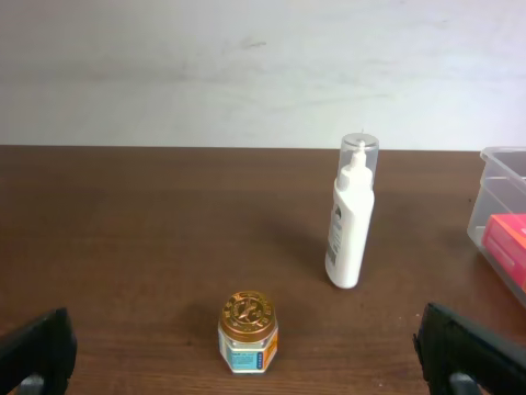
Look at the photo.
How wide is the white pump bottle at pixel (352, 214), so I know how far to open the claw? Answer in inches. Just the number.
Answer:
1.3
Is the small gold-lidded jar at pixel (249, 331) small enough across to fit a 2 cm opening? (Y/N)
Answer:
N
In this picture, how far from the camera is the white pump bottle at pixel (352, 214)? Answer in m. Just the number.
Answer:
0.296
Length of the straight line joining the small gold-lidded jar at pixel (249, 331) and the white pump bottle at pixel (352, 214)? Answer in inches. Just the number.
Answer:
5.0
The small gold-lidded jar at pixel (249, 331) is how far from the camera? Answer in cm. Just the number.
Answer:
24.6
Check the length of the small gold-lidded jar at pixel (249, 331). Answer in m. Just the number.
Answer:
0.060
